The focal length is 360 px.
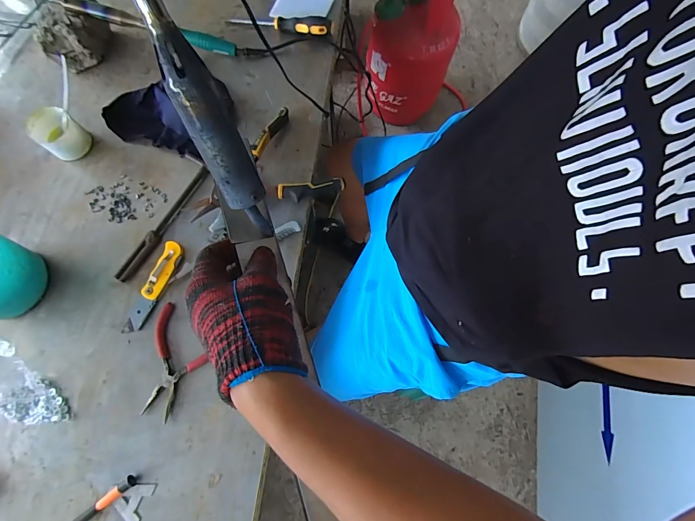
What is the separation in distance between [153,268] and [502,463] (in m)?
1.17

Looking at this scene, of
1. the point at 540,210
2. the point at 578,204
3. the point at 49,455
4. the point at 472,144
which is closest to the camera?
the point at 578,204

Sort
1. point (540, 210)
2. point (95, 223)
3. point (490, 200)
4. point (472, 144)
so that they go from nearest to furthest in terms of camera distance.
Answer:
1. point (540, 210)
2. point (490, 200)
3. point (472, 144)
4. point (95, 223)

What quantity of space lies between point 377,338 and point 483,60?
1.59 meters

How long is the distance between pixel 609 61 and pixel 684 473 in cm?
96.3

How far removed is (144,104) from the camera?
61.4 cm

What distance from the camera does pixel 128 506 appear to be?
0.46 metres

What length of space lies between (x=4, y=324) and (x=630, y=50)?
0.77 m

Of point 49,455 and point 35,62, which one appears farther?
point 35,62

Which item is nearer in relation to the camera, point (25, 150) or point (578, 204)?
point (578, 204)

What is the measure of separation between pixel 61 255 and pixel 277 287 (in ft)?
1.60

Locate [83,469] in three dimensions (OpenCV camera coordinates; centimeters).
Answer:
(-34.7, 27.5, 47.3)

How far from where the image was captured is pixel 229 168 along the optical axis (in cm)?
26.6

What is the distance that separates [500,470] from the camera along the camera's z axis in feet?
3.72

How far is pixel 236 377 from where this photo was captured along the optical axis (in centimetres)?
22.5

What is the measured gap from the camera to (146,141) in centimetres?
60.5

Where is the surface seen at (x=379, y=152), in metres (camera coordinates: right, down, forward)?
(0.056, -0.193, 0.645)

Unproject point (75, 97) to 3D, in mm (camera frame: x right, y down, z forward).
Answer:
(-474, -284, 628)

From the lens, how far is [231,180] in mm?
271

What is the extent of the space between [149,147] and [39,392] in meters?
0.40

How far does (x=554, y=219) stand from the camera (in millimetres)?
289

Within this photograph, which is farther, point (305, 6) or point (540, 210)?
point (305, 6)

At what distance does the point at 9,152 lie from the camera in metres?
0.60
